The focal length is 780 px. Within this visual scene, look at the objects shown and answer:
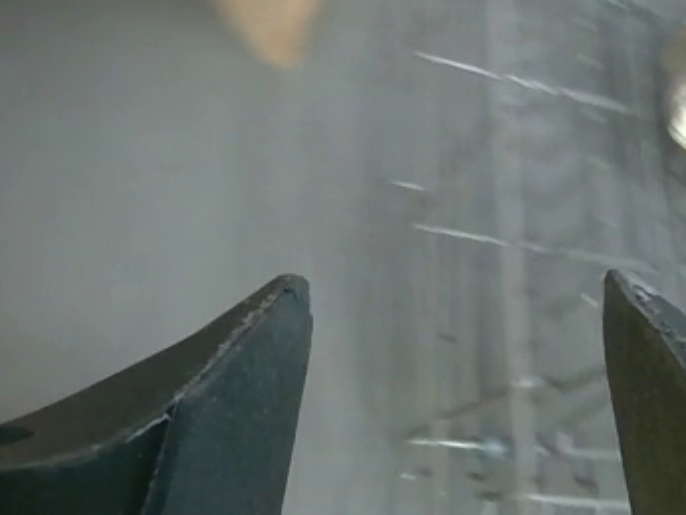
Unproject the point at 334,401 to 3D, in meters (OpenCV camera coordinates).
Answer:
(-0.003, 0.072, 0.400)

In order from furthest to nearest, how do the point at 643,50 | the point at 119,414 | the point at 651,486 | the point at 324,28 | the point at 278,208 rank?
1. the point at 643,50
2. the point at 324,28
3. the point at 278,208
4. the point at 651,486
5. the point at 119,414

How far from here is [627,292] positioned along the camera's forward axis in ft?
0.416

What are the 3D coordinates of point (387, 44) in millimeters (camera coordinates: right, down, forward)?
(29, -136, 488)

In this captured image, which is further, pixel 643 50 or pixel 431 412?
pixel 643 50

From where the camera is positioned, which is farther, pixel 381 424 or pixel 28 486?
pixel 381 424

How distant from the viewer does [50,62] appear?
1.402 ft

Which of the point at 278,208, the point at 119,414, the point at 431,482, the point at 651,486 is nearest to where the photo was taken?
the point at 119,414

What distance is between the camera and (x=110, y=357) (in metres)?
0.383

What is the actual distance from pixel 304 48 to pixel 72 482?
0.431 m

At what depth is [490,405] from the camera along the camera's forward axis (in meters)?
0.419

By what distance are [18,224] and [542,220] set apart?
0.288 meters

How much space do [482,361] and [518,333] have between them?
0.095 ft

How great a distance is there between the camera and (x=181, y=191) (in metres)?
0.421

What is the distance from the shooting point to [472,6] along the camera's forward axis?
0.518 meters

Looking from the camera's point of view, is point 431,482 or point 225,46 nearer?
point 431,482

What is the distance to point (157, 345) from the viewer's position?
15.36 inches

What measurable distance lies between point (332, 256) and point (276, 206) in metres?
0.041

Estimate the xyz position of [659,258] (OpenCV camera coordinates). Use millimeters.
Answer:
(204, 1, 481)

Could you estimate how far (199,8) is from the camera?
46.2 cm

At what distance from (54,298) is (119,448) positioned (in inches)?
13.02

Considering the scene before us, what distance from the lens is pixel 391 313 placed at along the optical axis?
42.4 cm

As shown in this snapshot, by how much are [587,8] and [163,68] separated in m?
0.309
